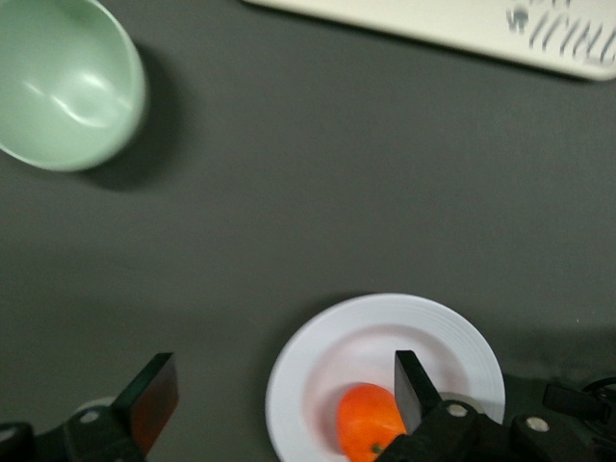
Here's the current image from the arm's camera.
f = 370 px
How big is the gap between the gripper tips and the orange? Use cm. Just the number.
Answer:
18.3
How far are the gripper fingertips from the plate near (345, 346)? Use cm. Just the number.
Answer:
19.8
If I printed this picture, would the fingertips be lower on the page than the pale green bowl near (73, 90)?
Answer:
yes
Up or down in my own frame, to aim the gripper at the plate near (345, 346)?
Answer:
down
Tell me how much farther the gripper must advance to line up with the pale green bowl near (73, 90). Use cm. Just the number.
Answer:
17.6
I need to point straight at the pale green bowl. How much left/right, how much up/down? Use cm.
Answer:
left 19.8 and up 17.4
